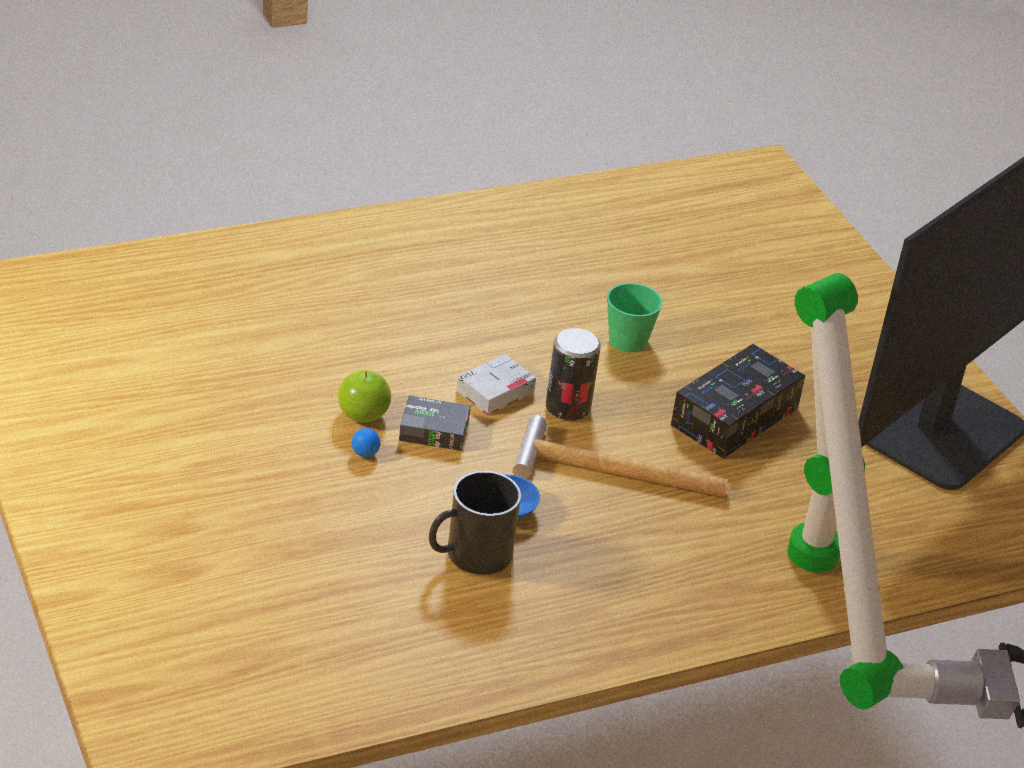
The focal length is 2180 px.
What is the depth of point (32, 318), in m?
3.174
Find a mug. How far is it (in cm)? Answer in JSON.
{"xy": [480, 523], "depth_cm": 278.7}
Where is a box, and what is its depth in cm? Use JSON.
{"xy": [434, 423], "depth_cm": 302.9}
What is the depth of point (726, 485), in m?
2.994
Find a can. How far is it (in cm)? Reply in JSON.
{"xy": [572, 374], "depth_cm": 305.1}
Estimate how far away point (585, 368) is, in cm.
304.7
